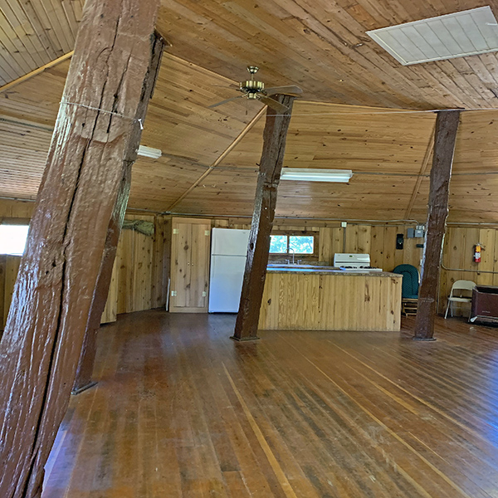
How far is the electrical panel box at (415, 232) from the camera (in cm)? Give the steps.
Edges: (406, 231), (424, 231)
True size ≈ 36.0 cm
Apparent size = 424 - 406 = 18 px
Focal length ≈ 430 px
Depth = focal length * true size / apparent size = 430 * 36.0 / 18 = 860.0 cm
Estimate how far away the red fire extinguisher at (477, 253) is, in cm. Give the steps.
Edges: (477, 243), (476, 263)
True size ≈ 37.3 cm
Apparent size = sqrt((477 - 476)^2 + (263 - 243)^2) = 20 px
Depth = focal length * true size / apparent size = 430 * 37.3 / 20 = 801.9 cm
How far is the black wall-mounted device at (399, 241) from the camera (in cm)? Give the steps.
Edges: (400, 233), (399, 249)
True size ≈ 33.3 cm
Apparent size = sqrt((400 - 399)^2 + (249 - 233)^2) = 16 px
Depth = focal length * true size / apparent size = 430 * 33.3 / 16 = 894.9 cm
